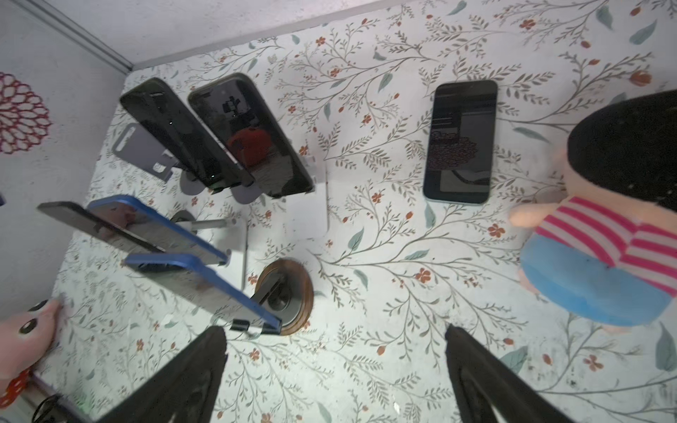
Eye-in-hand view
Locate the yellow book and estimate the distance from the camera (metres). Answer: not in the image
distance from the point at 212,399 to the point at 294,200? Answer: 0.278 m
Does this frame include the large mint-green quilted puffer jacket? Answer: no
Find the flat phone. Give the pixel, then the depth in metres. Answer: 461,141, 0.284 m
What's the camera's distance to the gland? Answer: no gland in this image
